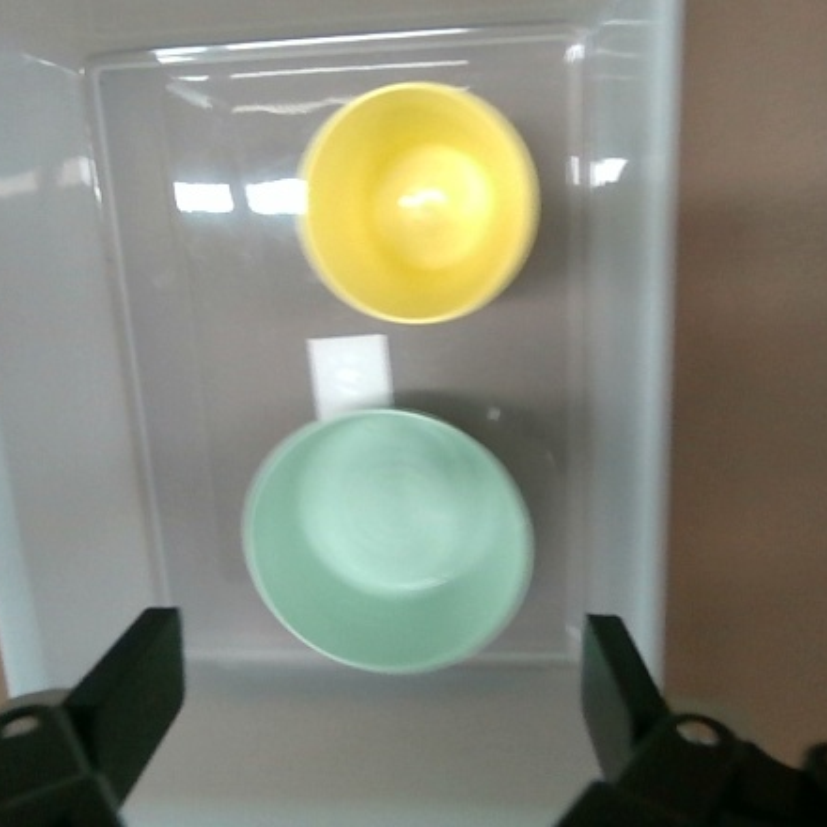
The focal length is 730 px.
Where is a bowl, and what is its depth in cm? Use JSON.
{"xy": [418, 224], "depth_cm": 31.7}
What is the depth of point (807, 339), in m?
0.32
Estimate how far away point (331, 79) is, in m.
0.31
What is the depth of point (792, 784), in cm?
10.1
